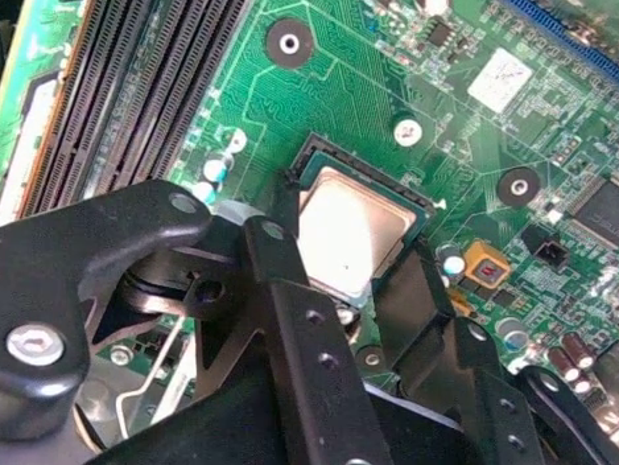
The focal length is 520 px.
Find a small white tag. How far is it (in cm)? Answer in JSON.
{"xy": [504, 77], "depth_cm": 13.4}
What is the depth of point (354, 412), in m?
0.074
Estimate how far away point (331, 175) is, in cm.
14.3
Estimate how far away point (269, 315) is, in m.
0.088
